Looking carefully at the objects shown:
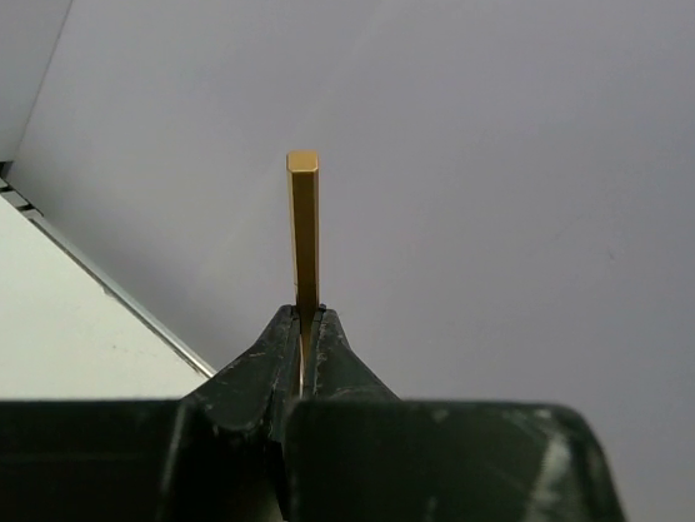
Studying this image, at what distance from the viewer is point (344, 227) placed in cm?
42.0

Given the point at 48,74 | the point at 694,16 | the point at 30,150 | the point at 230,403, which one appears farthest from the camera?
the point at 30,150

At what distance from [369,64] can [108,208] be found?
29.4 centimetres

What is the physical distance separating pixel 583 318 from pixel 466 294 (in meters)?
0.089

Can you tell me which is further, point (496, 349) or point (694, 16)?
point (496, 349)

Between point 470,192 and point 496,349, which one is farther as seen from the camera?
point 496,349

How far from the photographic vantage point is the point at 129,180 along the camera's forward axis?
1.531ft

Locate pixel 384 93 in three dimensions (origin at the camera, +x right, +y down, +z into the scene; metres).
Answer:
(0.028, -0.130, 0.382)

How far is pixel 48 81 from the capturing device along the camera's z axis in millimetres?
463

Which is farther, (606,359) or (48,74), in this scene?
(48,74)

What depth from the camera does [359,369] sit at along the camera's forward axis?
95mm

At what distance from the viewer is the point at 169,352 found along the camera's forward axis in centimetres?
42.6

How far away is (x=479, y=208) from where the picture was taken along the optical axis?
1.265 ft

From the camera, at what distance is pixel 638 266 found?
0.366 m

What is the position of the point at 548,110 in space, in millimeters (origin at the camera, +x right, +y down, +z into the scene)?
(143, -107, 355)

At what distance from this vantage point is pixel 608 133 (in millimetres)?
349

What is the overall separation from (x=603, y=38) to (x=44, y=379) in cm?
45.1

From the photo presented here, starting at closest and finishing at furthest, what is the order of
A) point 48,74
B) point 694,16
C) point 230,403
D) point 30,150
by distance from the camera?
point 230,403
point 694,16
point 48,74
point 30,150

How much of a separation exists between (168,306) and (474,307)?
297 mm

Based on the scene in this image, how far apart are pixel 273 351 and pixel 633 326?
0.360 meters

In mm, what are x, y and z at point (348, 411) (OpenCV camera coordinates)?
(0, 10, 34)

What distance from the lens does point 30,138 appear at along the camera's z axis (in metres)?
0.488

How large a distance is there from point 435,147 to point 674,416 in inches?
11.02
